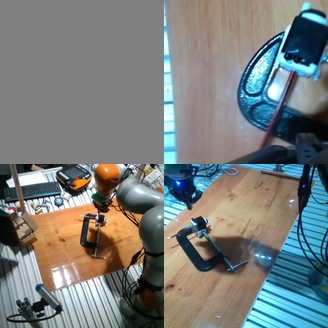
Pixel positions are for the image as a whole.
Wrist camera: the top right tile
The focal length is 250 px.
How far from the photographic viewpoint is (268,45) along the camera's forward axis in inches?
13.93

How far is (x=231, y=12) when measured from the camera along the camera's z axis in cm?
37.8

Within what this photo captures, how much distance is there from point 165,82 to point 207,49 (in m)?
0.084

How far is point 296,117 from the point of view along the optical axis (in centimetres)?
35.0

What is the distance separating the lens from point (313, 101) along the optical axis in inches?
14.01

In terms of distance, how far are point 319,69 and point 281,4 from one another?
0.115 m

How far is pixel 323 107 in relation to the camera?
35.3cm

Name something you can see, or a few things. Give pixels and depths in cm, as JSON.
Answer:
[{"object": "pencil", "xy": [280, 107], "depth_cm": 35.0}]

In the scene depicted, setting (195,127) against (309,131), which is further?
(195,127)

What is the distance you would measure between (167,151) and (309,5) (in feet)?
0.981

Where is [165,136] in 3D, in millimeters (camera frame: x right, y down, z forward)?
(-123, 84, 395)

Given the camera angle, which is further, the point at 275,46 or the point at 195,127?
the point at 195,127

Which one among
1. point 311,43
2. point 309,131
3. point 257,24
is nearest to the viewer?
point 311,43

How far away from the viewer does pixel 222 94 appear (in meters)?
0.378

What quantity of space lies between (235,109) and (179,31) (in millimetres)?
146

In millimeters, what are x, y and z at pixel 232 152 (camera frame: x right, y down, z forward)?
(-20, 105, 373)

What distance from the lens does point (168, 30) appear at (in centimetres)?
39.5

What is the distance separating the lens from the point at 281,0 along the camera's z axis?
1.198 feet
